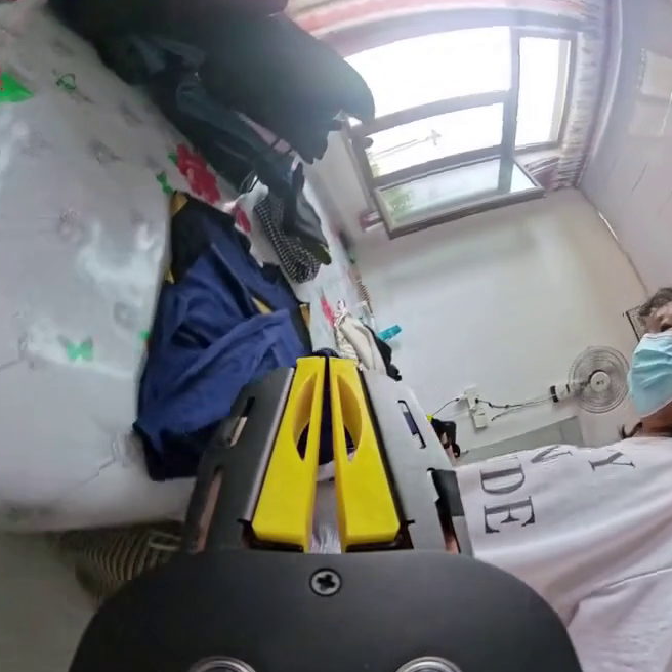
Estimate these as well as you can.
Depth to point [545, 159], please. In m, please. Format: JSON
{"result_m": 2.063}

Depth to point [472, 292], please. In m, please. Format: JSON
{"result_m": 2.403}

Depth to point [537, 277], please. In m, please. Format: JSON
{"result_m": 2.191}

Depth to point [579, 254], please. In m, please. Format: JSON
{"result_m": 2.065}

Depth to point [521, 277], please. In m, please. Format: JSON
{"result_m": 2.250}

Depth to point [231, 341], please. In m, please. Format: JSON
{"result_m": 0.491}

